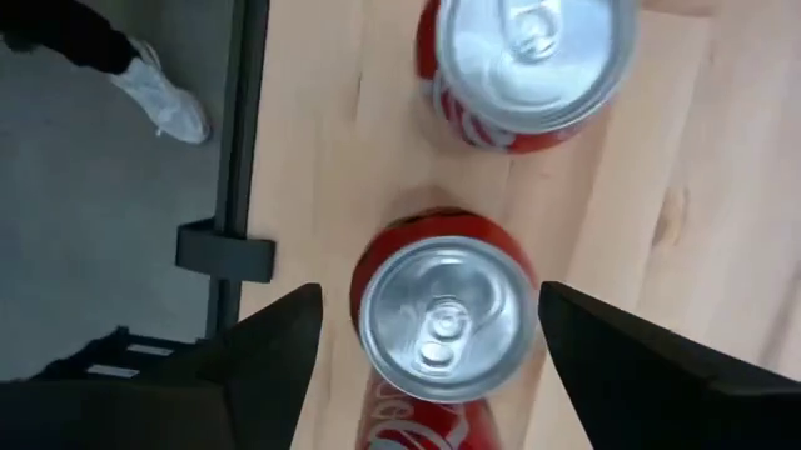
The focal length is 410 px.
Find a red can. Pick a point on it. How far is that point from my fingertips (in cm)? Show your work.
Where the fingertips would meet: at (435, 296), depth ≈ 10.9 cm
Red can: at (407, 423), depth ≈ 15.0 cm
Forward = object depth - fingertip depth = 15.0 - 10.9 = 4.1 cm
Right of the fingertips ≈ -0.6 cm
Down from the fingertips ≈ 5.4 cm
Straight-line distance = √(forward² + right² + down²) = √(4.1² + (-0.6)² + 5.4²) = 6.8 cm
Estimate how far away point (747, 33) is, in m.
0.22
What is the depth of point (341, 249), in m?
0.24
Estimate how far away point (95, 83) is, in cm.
102.7
